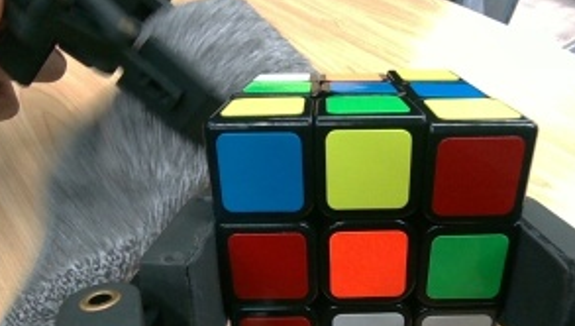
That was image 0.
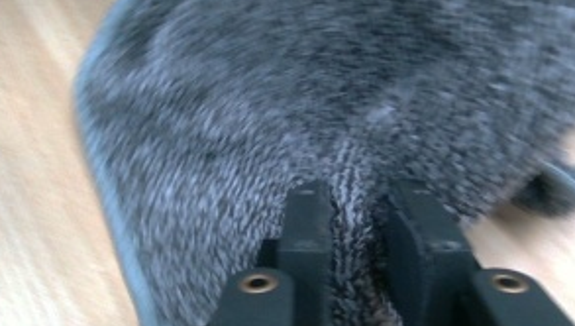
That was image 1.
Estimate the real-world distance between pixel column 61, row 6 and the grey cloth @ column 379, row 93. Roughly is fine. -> 0.13 metres
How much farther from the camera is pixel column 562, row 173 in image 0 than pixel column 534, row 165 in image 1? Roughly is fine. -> 0.18 metres
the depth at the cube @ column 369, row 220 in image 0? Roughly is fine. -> 0.08 metres
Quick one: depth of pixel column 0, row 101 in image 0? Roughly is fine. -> 0.19 metres
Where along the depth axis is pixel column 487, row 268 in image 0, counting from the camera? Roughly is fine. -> 0.08 metres
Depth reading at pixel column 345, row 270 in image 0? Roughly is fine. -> 0.08 metres
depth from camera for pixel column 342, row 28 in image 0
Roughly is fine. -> 0.44 metres
